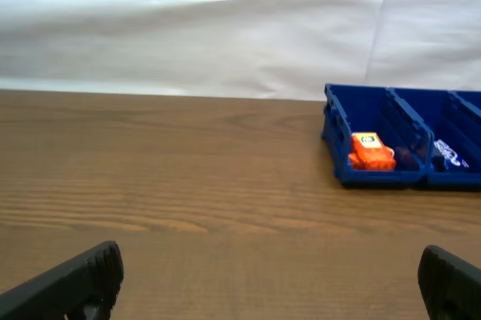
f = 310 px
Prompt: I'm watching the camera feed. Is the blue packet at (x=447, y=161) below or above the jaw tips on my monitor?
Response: above

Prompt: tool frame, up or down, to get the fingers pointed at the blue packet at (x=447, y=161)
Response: down

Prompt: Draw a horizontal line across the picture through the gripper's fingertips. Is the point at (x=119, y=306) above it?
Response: no

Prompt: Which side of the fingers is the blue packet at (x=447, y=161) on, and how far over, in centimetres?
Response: 21.8 centimetres to the right

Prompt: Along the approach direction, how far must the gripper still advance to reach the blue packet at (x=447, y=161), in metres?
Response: 0.292 metres

